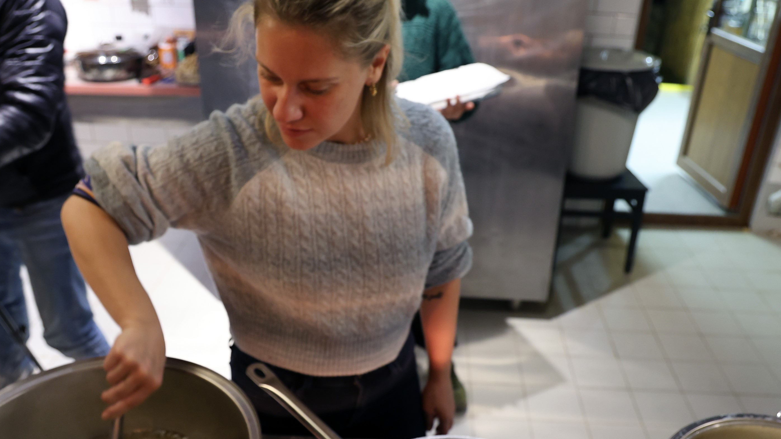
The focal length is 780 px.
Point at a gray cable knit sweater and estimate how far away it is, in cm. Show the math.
Position in the image: (304, 229)
Edges: (91, 180), (468, 267)
Span in pixels = sqrt((468 - 91)^2 + (267 - 180)^2) = 387 px
True span: about 61.8 cm
Distance from the camera = focal length * true span / span in pixels = 780 * 61.8 / 387 = 124.6 cm
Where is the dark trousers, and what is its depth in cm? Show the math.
Position in the image: (343, 398)
Edges: (234, 380), (421, 404)
Span in pixels = sqrt((421 - 234)^2 + (404 - 380)^2) = 189 px
True span: about 34.0 cm
Distance from the camera = focal length * true span / span in pixels = 780 * 34.0 / 189 = 140.3 cm
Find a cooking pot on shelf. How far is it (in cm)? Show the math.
Position in the image: (108, 64)
Edges: (74, 65), (143, 63)
Span in pixels = sqrt((143 - 74)^2 + (65 - 63)^2) = 69 px
True span: about 31.4 cm
Distance from the camera = focal length * true span / span in pixels = 780 * 31.4 / 69 = 355.0 cm
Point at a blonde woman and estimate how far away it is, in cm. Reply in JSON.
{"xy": [301, 212], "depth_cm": 121.2}
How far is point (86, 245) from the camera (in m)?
1.092
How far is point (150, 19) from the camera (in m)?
4.000
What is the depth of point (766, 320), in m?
3.167
